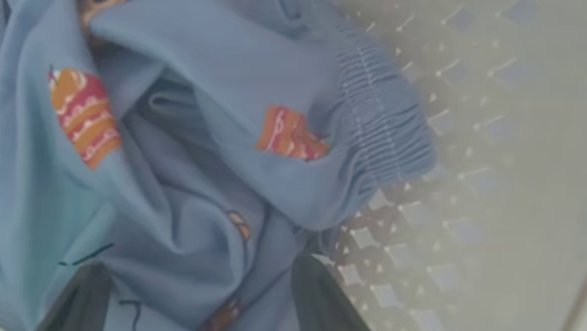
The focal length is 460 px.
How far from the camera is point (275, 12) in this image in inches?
4.14

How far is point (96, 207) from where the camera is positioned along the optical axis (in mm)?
91

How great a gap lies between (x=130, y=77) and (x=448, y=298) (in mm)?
93

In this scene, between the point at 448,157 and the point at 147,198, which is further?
the point at 448,157

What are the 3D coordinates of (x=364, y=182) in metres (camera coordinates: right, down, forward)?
(0.017, 0.004, 0.115)

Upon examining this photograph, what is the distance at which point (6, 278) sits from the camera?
0.317ft

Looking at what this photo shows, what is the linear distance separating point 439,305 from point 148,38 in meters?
0.095

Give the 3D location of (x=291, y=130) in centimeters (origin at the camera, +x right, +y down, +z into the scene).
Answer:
(-0.1, -0.7, 9.5)

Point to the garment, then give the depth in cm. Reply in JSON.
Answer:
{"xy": [176, 141], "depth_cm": 9.7}

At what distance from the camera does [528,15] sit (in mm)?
108

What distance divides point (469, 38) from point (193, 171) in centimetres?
7.2

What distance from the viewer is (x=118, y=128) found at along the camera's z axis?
0.287 ft

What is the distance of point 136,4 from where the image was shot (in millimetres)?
87

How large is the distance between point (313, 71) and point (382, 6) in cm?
4.8

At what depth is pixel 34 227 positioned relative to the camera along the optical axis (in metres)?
0.092

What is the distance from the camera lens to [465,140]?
12.1 centimetres
